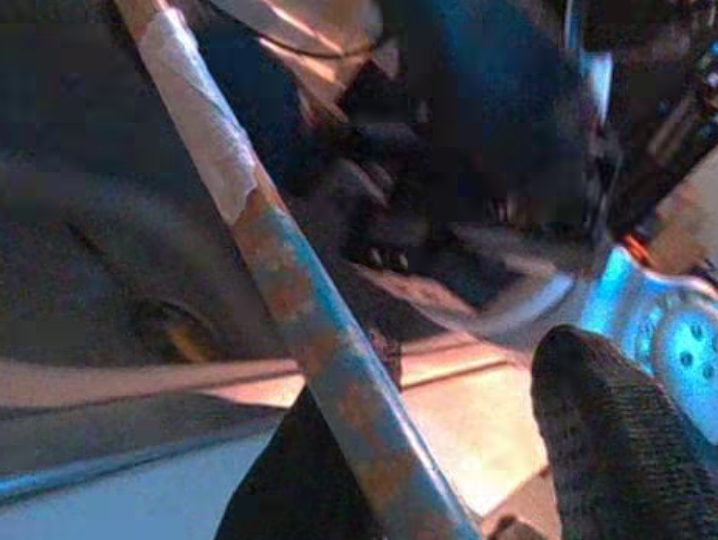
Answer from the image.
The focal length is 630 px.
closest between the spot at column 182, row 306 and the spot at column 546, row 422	the spot at column 546, row 422
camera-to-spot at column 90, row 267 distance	21 inches
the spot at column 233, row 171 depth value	3 inches
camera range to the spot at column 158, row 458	7 inches
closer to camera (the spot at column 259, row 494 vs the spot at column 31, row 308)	the spot at column 259, row 494
